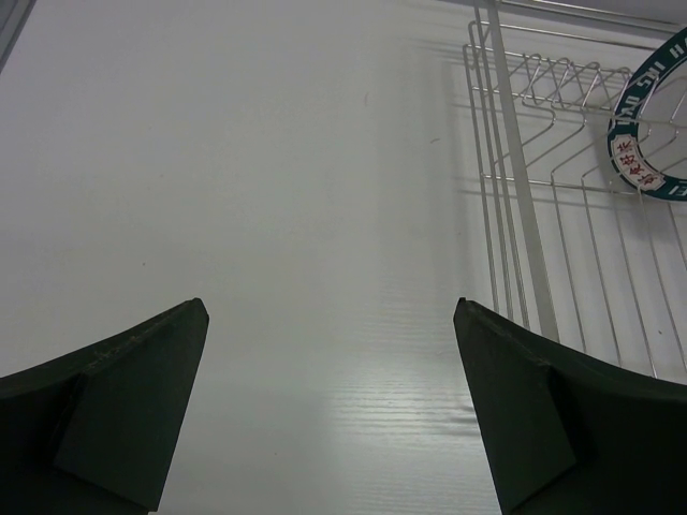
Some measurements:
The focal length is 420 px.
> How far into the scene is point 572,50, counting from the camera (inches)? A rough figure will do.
20 inches
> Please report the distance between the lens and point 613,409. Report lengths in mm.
64 millimetres
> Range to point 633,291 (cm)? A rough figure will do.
38 centimetres
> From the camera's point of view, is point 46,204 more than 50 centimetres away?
no
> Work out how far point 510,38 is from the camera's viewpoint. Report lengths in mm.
505 millimetres
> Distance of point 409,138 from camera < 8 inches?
no
